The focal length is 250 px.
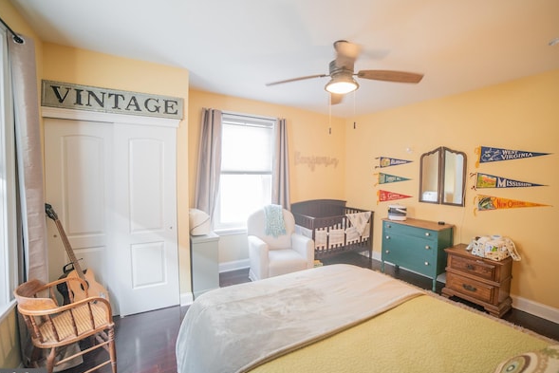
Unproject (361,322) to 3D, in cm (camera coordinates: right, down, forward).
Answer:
(47, 77, 140)

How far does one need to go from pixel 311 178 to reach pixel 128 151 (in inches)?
114

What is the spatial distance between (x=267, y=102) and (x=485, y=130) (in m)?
2.94

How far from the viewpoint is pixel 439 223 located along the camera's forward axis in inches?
134

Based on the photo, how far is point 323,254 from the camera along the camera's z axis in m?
3.70

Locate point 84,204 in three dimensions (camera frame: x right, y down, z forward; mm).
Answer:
(-1871, 174, 2455)

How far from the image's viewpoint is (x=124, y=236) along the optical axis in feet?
8.40

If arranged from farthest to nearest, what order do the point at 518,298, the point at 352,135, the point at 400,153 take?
the point at 352,135 > the point at 400,153 > the point at 518,298

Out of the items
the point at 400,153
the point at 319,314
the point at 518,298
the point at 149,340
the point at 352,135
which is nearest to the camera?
the point at 319,314

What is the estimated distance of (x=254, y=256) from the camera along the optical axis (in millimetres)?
3192

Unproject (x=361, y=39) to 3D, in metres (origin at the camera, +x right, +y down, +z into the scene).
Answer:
(0.66, -1.19, 2.00)

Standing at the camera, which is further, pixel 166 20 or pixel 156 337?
pixel 156 337

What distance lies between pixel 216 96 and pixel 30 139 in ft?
7.17

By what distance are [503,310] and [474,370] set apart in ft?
7.56

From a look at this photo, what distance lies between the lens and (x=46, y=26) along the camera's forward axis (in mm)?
2018

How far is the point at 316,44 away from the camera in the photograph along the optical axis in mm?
2102

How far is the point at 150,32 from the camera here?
2.04m

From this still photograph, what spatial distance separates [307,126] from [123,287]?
3.45 meters

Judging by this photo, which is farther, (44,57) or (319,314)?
(44,57)

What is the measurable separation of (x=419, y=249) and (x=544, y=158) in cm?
163

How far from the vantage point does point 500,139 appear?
9.35 ft

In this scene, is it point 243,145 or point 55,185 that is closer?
point 55,185

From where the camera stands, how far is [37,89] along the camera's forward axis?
2.05 metres
